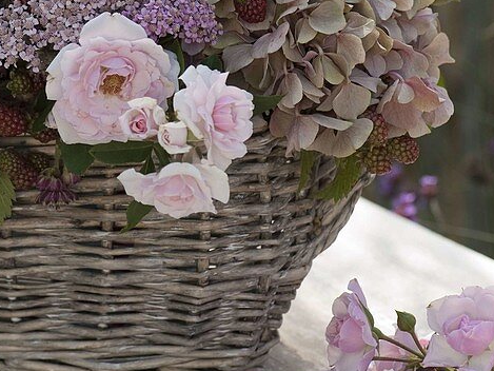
Length of the pale pink rose bloom at (105, 78)? Tell me briefly.
Answer: About 6.8 cm.
